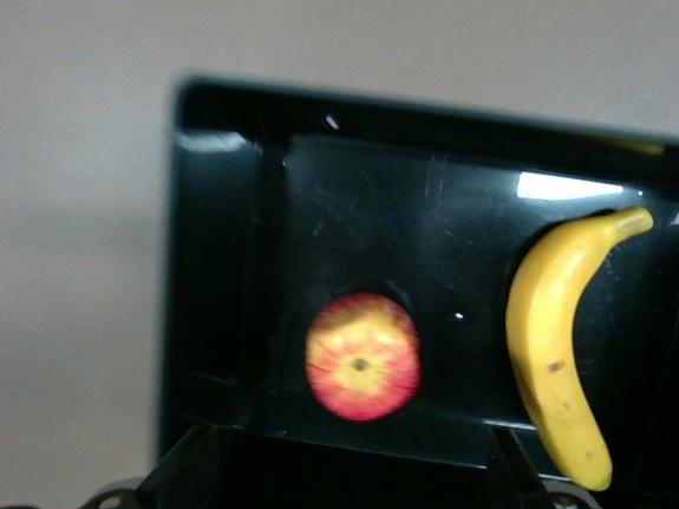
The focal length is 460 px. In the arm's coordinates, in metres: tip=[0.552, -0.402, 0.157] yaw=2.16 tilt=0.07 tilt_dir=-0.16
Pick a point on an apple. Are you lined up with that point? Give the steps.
Apple: at (363, 344)
Where the gripper would land: (371, 366)
Offset right in the picture ≈ -0.004 m
Offset up in the picture ≈ 0.014 m
Picture right, in the arm's axes = (cos(yaw), sin(yaw)) = (cos(2.16), sin(2.16)) = (-0.556, 0.831)
Picture up, in the arm's axes = (-sin(yaw), cos(yaw)) = (-0.831, -0.556)
Move = offset right * picture right + offset up * picture up = -0.004 * (-0.556, 0.831) + 0.014 * (-0.831, -0.556) = (-0.009, -0.011) m
Goal = tip + move = (0.552, -0.402) + (-0.009, -0.011) = (0.543, -0.413) m
Length of the move = sqrt((-0.009)^2 + (-0.011)^2) = 0.014 m
Lined up (within 0.02 m)? 0.014 < 0.02, so yes
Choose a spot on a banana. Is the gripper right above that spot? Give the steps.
Banana: at (555, 273)
Where the gripper would land: (371, 366)
Offset right in the picture ≈ 0.109 m
Offset up in the picture ≈ 0.048 m
Picture right, in the arm's axes = (cos(yaw), sin(yaw)) = (cos(2.16), sin(2.16)) = (-0.556, 0.831)
Picture up, in the arm's axes = (-sin(yaw), cos(yaw)) = (-0.831, -0.556)
Move = offset right * picture right + offset up * picture up = 0.109 * (-0.556, 0.831) + 0.048 * (-0.831, -0.556) = (-0.100, 0.064) m
Goal = tip + move = (0.552, -0.402) + (-0.100, 0.064) = (0.452, -0.338) m
Length of the move = sqrt((-0.100)^2 + 0.064^2) = 0.119 m
Lined up (within 0.02 m)? 0.119 >= 0.02, so no
